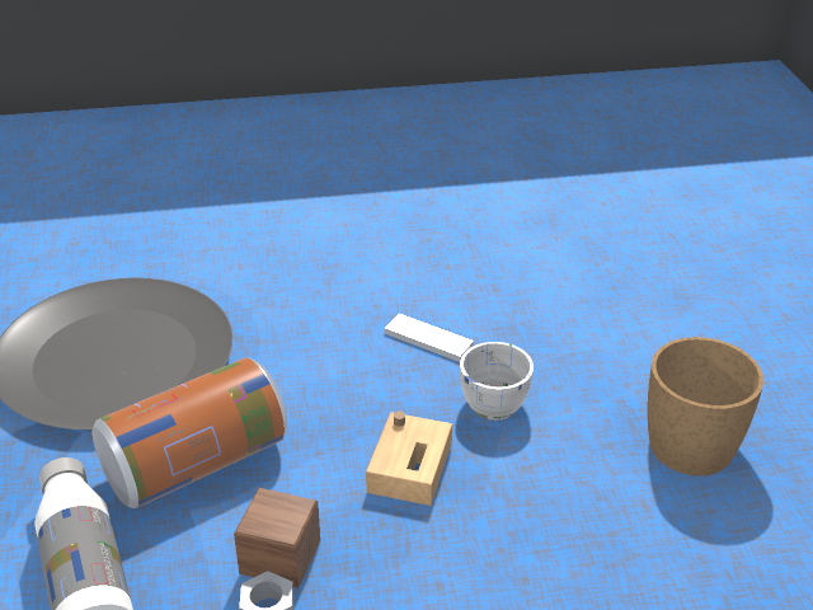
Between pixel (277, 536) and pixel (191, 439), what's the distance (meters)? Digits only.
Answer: 0.100
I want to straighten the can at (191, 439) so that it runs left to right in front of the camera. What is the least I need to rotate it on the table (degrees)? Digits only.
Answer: 35
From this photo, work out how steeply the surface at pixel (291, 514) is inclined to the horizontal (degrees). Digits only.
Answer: 0
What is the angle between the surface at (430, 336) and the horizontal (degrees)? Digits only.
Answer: 1
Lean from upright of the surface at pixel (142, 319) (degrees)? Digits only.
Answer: 90
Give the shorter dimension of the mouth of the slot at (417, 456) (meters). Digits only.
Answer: 0.009
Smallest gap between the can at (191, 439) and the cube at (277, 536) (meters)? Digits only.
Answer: 0.048
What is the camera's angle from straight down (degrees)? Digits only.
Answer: 53
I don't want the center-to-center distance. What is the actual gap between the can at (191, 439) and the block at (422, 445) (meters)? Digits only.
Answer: 0.065
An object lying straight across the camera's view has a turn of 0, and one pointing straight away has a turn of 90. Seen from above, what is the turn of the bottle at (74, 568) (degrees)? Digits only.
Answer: 68
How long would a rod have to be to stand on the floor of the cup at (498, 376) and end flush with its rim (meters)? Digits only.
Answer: 0.032
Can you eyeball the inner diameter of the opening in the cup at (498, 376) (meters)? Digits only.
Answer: 0.049
